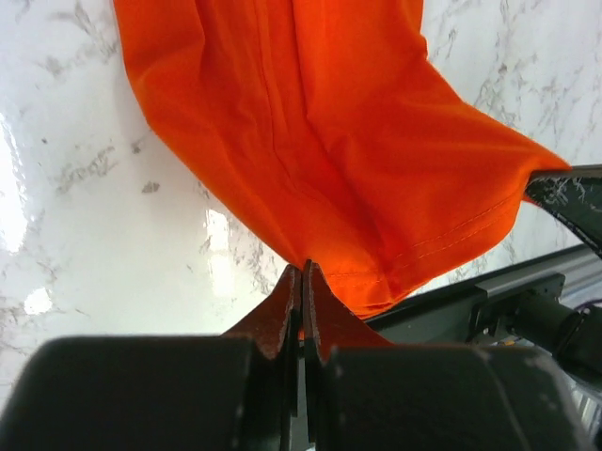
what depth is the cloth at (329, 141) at 259 millimeters
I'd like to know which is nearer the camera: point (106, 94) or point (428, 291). Point (106, 94)
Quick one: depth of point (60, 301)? 224 millimeters
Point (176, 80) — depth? 204 millimeters
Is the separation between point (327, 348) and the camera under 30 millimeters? No
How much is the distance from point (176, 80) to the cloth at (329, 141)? 106 millimeters
